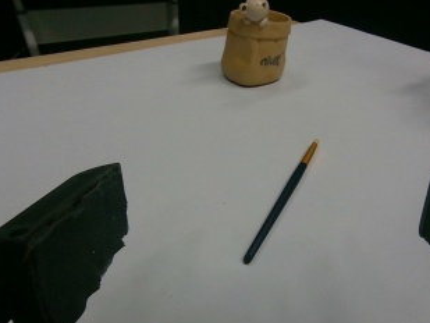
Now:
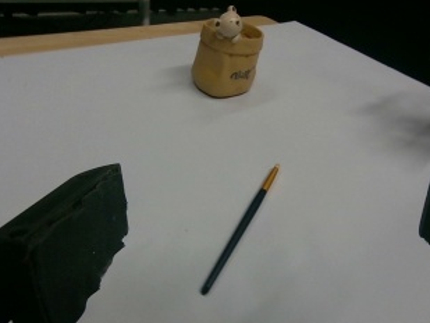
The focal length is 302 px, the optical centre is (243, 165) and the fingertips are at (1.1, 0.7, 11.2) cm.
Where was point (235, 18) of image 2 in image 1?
[261, 1]
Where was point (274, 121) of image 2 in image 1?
[309, 104]
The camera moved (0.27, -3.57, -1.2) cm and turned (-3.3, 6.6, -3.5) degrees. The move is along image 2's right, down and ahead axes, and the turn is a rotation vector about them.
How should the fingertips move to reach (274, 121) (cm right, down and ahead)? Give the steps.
Same point in image 1: (309, 104)
Lens distortion: small
Corrected for the turn = (309, 104) rotated by (3.3, -6.6, 3.5) degrees = (278, 90)
Disparity in y = 90 - 121 = -31 px
Pixels from centre = 90 - 165 = -75 px
Depth = (focal length * move down - pixels from centre * move ahead) / disparity = (302 * (-3.57) - (-75) * (-1.2)) / (-31) = (-1078.14 - 90) / (-31) = -1168.14 / (-31) = 37.7 cm
Right of the camera = (x - centre x) * depth / focal length = (274 - 243) * 37.7 / 302 = 3.9 cm
Down from the camera = (y - centre y) * depth / focal length = (121 - 165) * 37.7 / 302 = -5.5 cm
Offset = (right, down, depth) - fingertips = (3.9, -5.5, 37.7) - (1.1, 0.7, 11.2) = (2.8, -6.2, 26.5) cm
Between the fingers? no
